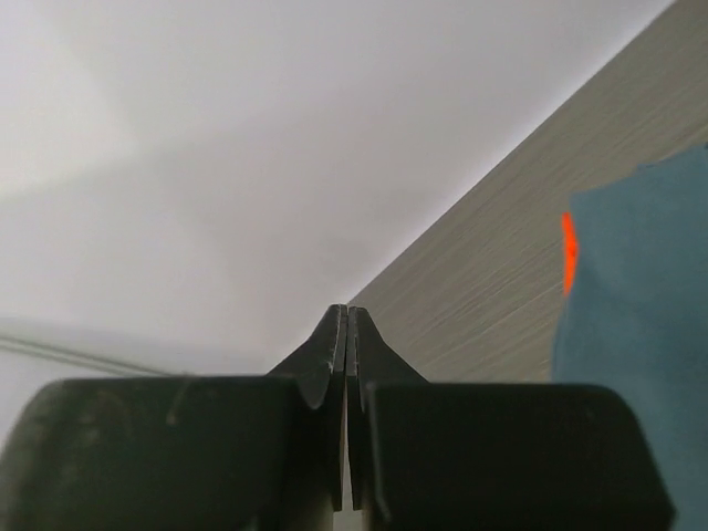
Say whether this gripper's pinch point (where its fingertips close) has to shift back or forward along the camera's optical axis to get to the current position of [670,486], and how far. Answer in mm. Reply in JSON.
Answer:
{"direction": "forward", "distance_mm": 36}

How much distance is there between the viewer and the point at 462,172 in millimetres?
562

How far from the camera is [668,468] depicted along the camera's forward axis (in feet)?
0.622

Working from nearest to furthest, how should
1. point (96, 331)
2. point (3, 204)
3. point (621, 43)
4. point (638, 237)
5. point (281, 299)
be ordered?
point (638, 237), point (621, 43), point (3, 204), point (281, 299), point (96, 331)

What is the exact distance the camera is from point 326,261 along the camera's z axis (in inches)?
27.61

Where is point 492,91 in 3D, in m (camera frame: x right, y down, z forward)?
(0.152, -0.193, 0.478)

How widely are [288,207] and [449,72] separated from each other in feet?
0.910

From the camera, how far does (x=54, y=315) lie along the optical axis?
829 mm

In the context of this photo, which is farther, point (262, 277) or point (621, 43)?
point (262, 277)

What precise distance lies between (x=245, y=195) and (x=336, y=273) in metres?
0.207

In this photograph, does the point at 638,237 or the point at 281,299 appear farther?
the point at 281,299

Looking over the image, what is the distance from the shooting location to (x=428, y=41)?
17.28 inches

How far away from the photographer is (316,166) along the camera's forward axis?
559 mm

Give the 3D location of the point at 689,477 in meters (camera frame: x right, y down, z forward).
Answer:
(0.142, 0.090, 0.183)

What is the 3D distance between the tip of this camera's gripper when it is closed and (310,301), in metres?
0.643

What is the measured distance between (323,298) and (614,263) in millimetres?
568

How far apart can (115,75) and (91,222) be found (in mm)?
257

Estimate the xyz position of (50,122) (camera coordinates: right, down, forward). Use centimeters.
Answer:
(-36.1, -16.9, 50.7)

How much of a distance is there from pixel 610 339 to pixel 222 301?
672 millimetres

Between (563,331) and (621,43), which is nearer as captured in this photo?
(563,331)

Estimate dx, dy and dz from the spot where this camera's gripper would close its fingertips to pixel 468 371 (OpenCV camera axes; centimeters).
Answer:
(12.3, 9.5, 31.1)

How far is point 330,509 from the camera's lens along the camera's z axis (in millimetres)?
83

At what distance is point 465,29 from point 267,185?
0.303 m

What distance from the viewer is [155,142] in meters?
0.532

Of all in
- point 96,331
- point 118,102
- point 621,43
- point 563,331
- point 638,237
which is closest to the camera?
point 638,237

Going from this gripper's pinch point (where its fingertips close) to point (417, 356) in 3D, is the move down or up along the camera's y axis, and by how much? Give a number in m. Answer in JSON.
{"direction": "down", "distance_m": 0.098}

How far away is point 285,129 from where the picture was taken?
518 millimetres
